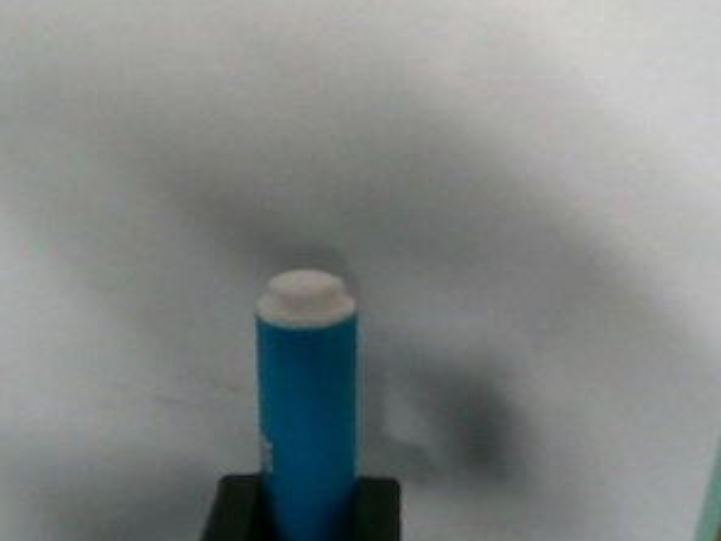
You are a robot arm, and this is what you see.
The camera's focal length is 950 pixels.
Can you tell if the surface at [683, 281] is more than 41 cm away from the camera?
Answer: no
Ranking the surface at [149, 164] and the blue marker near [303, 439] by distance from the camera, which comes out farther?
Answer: surface at [149, 164]
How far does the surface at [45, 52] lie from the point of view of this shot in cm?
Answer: 18.5
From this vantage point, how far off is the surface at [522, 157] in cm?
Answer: 18.7
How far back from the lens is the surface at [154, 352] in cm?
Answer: 19.9
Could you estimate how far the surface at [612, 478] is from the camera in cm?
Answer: 20.2
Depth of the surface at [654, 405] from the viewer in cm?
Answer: 19.8
